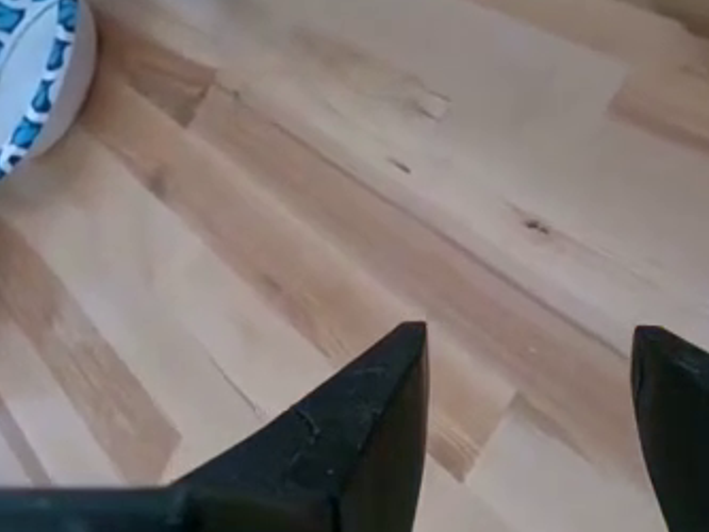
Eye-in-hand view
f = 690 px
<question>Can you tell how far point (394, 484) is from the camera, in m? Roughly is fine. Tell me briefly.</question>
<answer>About 0.09 meters.</answer>
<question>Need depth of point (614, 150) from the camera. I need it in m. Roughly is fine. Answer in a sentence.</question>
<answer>The depth is 0.26 meters.</answer>
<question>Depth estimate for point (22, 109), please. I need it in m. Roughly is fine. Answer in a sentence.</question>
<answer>The depth is 0.55 meters.</answer>
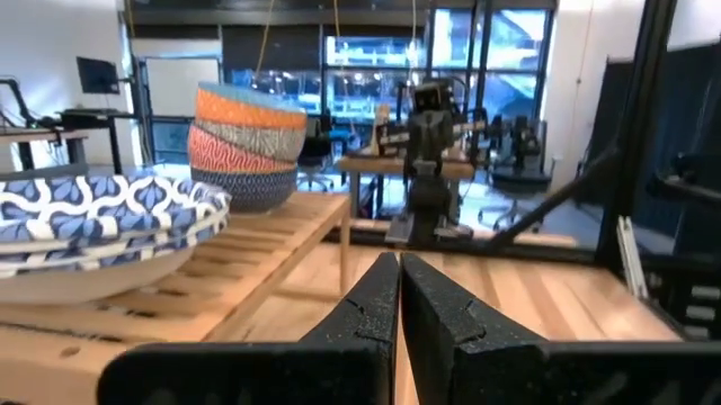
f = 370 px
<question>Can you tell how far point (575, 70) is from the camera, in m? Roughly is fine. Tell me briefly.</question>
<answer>About 4.25 meters.</answer>
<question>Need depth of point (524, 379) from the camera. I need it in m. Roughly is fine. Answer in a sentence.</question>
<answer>The depth is 0.04 meters.</answer>
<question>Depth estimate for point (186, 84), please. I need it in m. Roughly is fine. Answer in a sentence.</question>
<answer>The depth is 4.68 meters.</answer>
